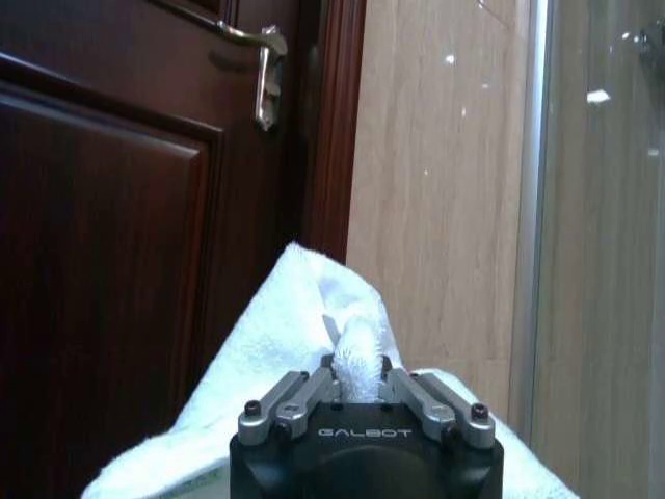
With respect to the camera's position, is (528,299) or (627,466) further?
(627,466)

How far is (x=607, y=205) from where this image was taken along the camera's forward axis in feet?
3.519

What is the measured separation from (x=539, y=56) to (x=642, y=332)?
0.860 metres

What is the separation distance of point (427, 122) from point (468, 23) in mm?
217

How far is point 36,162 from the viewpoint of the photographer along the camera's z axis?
1.534 feet

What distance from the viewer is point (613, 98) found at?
1100mm

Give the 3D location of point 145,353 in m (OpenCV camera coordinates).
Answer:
(-0.299, 0.120, 0.531)

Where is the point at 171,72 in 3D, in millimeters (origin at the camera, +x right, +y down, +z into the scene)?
(-265, -217, 546)

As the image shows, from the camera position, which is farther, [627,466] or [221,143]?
[627,466]

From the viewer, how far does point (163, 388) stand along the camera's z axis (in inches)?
21.43

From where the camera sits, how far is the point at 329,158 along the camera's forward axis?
0.551m

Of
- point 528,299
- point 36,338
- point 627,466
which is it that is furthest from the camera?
point 627,466

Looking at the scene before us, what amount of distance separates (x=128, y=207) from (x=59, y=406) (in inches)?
9.13

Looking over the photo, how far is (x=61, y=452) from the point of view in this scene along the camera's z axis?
1.589 ft

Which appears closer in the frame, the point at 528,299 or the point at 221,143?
the point at 221,143

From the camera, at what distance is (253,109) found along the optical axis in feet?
1.988

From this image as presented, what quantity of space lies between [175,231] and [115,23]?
0.246m

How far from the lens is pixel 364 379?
17.6 centimetres

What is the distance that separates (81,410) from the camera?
0.494 meters

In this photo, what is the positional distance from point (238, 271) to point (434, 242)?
382 mm

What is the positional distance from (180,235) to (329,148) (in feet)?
0.870

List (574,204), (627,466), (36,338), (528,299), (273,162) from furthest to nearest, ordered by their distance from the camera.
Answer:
(627,466) → (574,204) → (528,299) → (273,162) → (36,338)

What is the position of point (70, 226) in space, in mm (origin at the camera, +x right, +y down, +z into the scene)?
(-382, -28, 486)
